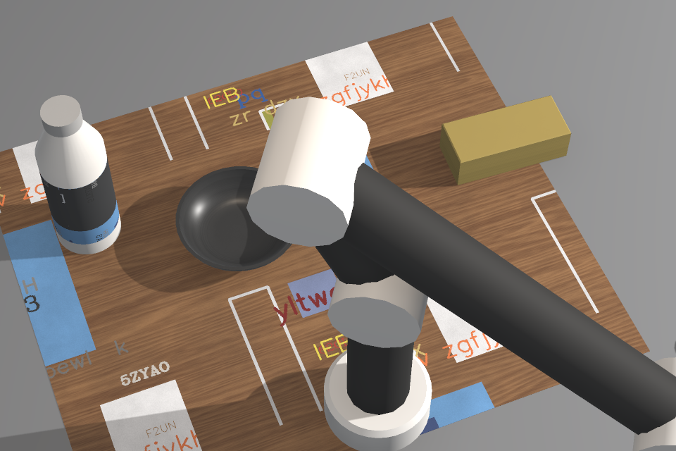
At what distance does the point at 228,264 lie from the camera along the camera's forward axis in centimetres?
118.4

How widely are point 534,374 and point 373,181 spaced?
0.32 m

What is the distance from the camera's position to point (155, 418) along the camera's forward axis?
43.94 inches

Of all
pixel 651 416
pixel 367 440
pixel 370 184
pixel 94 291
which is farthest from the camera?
pixel 94 291

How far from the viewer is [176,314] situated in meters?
1.17

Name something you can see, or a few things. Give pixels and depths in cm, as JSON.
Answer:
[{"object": "block", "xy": [504, 139], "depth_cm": 122.6}]

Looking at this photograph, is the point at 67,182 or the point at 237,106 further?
the point at 237,106

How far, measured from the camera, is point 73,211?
1148 millimetres

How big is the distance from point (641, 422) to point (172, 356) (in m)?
0.38

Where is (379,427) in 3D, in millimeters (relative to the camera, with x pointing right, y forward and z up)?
(31, 1074, -149)

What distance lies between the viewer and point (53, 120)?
1.08 metres

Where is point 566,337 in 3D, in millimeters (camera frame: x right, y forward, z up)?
(146, 930, -72)

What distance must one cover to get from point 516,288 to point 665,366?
143 mm

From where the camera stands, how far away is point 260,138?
126.8 cm

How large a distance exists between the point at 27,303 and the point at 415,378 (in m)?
0.32

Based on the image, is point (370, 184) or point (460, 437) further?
point (460, 437)

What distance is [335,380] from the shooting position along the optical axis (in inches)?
43.13

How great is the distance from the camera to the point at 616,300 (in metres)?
1.18
